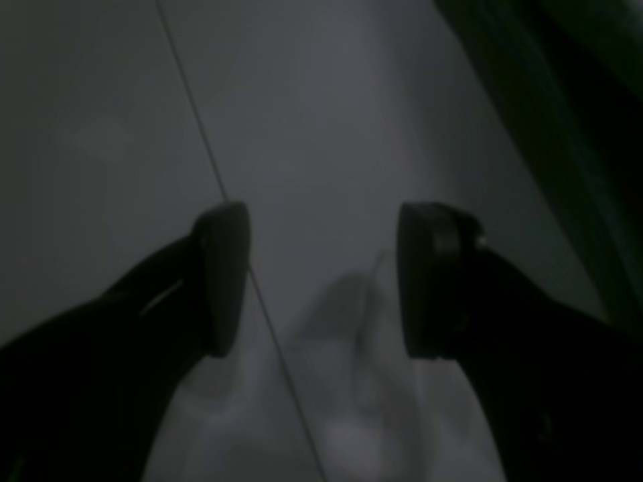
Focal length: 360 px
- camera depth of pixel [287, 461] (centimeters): 13.4
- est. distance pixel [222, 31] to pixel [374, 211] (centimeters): 8.5
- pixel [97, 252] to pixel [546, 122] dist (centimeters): 16.8
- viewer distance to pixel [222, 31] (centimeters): 13.3
